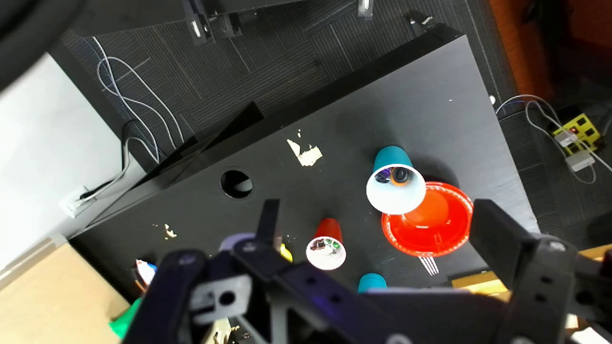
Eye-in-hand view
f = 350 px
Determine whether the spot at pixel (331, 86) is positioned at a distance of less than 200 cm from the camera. yes
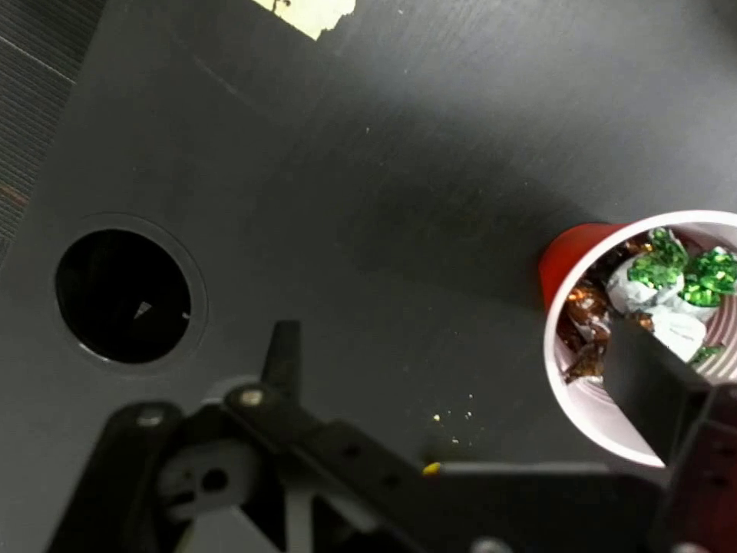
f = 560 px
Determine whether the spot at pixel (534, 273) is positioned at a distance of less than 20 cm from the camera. no
